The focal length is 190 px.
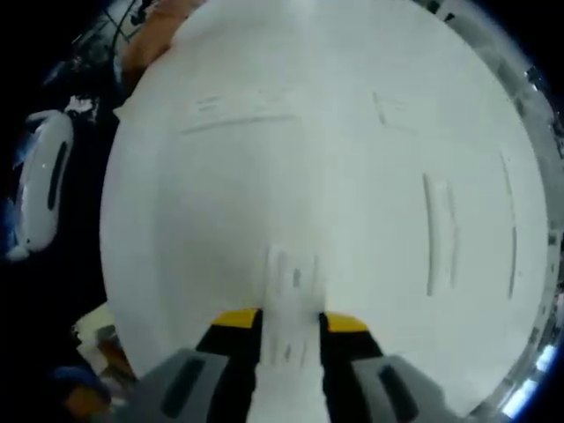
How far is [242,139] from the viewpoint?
0.13 m

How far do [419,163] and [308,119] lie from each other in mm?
101

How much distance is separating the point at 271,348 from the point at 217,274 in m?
0.07

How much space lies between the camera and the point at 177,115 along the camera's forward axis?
139 mm

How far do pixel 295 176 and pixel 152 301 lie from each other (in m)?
0.17

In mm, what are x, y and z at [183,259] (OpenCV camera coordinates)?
(-82, 28, 128)

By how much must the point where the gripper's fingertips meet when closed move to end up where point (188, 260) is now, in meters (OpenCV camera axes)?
(-0.089, -0.027, 0.001)

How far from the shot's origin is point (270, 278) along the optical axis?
120mm

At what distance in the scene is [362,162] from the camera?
126 mm

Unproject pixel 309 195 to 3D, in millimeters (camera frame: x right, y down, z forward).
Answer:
(15, -20, 126)

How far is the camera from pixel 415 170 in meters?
0.12

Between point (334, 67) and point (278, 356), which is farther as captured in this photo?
point (334, 67)

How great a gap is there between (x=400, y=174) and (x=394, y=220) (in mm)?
39

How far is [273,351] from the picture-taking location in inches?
4.45

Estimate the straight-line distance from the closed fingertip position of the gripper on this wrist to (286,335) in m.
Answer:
0.03

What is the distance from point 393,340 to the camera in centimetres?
11.5

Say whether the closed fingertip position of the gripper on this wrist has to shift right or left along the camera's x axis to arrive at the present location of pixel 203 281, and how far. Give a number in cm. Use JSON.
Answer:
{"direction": "left", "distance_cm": 7.5}

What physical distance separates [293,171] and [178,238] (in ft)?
0.34

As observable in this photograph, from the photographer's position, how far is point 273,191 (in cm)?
12.8

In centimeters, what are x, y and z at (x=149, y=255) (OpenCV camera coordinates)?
(-12.3, 2.8, 13.1)

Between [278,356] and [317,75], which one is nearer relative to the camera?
[278,356]

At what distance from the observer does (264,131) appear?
13.2 centimetres

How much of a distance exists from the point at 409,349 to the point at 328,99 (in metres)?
0.23

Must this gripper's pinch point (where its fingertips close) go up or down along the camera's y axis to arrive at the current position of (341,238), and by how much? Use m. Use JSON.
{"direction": "up", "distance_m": 0.046}

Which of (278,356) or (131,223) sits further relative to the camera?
(131,223)
